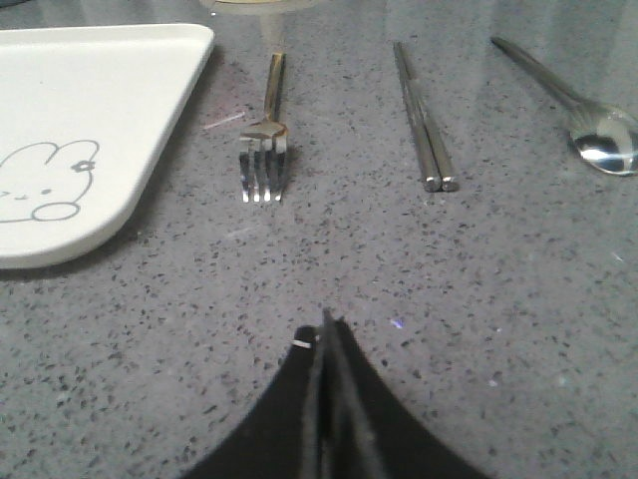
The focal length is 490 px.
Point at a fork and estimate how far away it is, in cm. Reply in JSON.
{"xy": [264, 140], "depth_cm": 22.6}
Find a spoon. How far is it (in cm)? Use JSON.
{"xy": [588, 115], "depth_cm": 25.1}
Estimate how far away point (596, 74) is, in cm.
30.7
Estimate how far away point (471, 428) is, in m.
0.13
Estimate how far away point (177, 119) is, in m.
0.27
